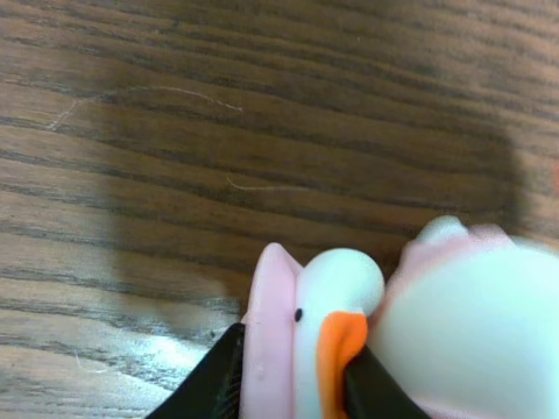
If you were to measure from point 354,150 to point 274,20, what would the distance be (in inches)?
1.64

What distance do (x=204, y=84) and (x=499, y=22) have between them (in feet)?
0.285

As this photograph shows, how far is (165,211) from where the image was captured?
106 millimetres

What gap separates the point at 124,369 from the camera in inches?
4.46

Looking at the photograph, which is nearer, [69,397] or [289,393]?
[289,393]

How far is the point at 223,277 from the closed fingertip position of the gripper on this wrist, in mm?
28

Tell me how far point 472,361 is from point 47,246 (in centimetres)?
12.1

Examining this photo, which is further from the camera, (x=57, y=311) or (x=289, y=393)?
(x=57, y=311)

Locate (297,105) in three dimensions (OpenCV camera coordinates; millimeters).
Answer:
(5, -29, 106)

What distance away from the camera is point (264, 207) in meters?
0.110

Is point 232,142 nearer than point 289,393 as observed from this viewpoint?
No

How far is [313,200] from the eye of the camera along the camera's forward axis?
111mm

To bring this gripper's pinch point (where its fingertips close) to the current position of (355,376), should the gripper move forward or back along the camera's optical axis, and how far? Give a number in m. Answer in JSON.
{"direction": "back", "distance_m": 0.027}

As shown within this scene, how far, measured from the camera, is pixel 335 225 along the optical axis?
4.45 inches

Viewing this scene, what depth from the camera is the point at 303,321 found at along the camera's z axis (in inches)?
3.27

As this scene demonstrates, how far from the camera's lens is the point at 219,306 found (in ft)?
0.372

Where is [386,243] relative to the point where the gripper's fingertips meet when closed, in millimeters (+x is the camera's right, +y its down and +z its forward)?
(32, -23, 21)

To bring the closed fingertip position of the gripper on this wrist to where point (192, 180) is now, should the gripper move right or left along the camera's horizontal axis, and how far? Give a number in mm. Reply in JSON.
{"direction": "left", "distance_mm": 25}

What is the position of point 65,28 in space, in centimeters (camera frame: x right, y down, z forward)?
(-5.4, -4.6, 9.6)

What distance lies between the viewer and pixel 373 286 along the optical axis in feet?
0.334

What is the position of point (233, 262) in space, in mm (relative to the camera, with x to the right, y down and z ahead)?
(-13, 16, 111)

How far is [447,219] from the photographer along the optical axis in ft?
0.384

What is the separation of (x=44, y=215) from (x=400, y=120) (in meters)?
0.103

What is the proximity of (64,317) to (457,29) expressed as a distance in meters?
0.140

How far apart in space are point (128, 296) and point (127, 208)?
2.6 cm
